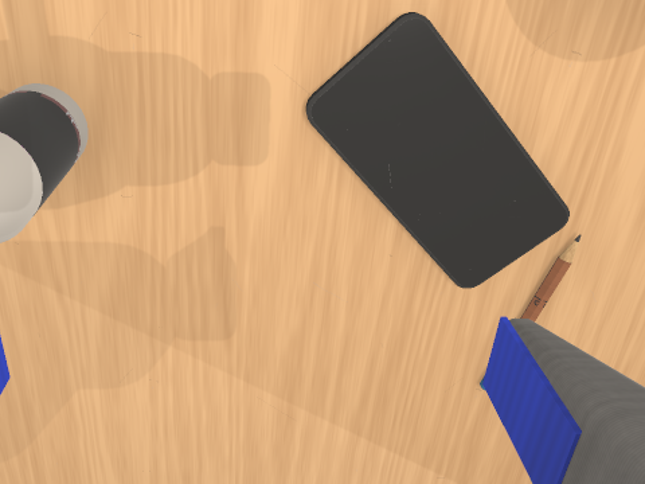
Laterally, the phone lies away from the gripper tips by 9.1 centimeters right.
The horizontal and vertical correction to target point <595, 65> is 16.3 centimeters right and 1.1 centimeters up.
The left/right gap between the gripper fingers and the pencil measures 16.5 centimeters right.
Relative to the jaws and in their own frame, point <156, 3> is 4.3 centimeters left, 3.8 centimeters up and 19.6 centimeters forward.
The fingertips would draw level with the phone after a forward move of 18.8 centimeters.
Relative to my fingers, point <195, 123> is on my left.
